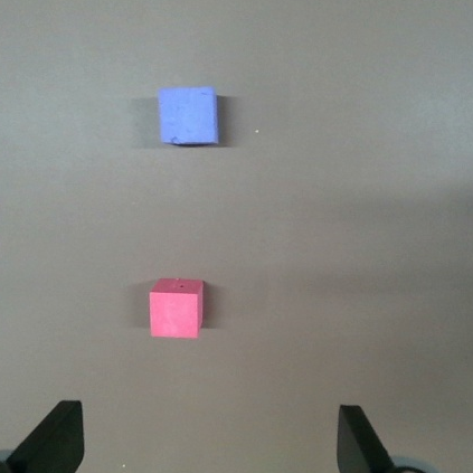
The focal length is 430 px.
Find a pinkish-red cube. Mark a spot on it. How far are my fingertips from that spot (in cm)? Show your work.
Where the fingertips would meet: at (211, 429), depth ~ 16.4 cm
Pinkish-red cube: at (176, 299), depth ~ 53.8 cm
Forward = object depth - fingertip depth = 53.8 - 16.4 = 37.4 cm
Right of the fingertips ~ -6.7 cm
Down from the fingertips ~ -2.0 cm
Distance = sqrt(forward**2 + right**2 + down**2) = sqrt(37.4**2 + (-6.7)**2 + (-2.0)**2) = 38.0 cm
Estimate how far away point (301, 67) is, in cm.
52.3
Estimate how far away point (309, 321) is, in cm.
60.3
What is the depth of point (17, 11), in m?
0.515
